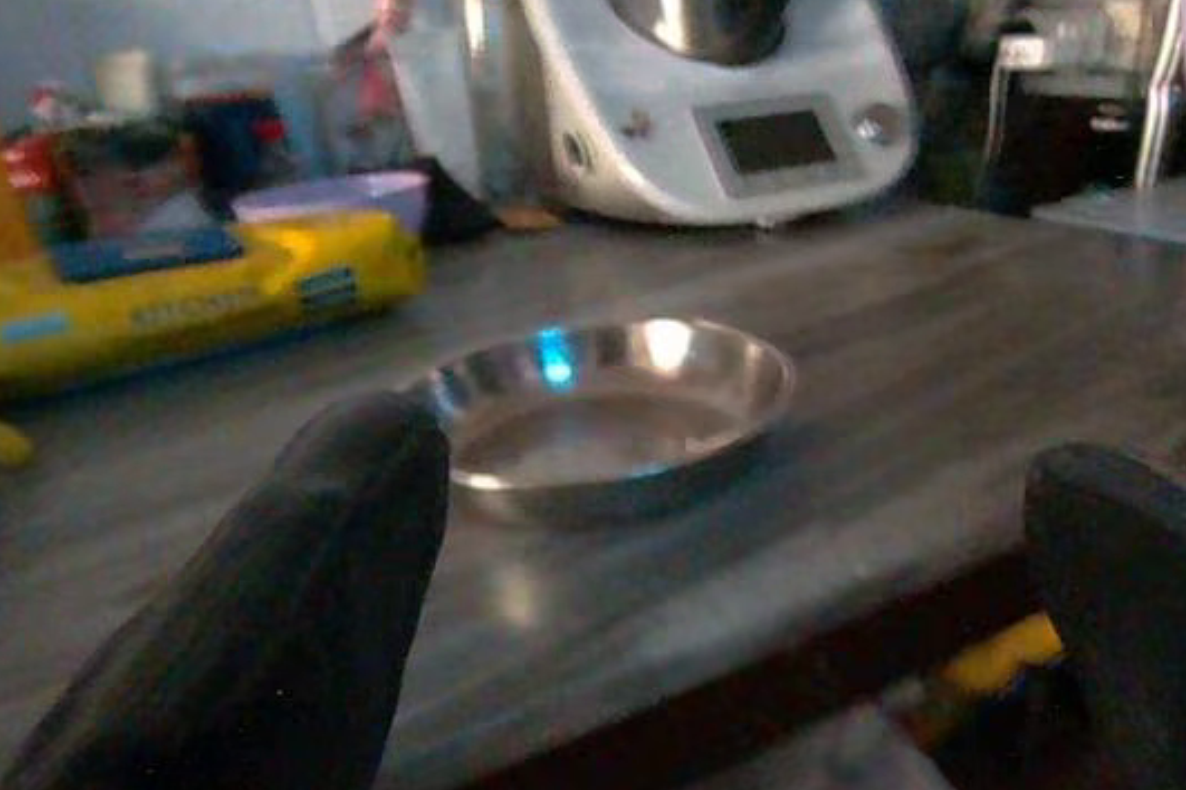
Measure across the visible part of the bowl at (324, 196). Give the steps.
Real size ~ 13.3 cm
Opposite edges: (258, 191), (425, 204)
Size in pixels = sqrt((425 - 258)**2 + (204 - 191)**2) = 168 px
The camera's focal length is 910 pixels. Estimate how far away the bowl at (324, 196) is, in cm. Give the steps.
Distance = focal length * real size / size in pixels = 910 * 13.3 / 168 = 72.0 cm
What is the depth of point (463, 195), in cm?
76.1
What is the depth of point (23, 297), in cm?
44.1
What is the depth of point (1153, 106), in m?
0.786
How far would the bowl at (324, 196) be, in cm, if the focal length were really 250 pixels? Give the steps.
Distance = focal length * real size / size in pixels = 250 * 13.3 / 168 = 19.8 cm
